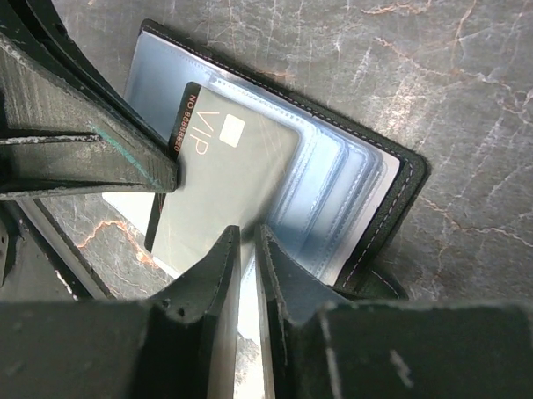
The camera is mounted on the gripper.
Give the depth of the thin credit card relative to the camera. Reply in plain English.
Around 0.152 m.
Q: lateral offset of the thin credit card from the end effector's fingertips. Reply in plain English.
Maybe 0.006 m to the left.
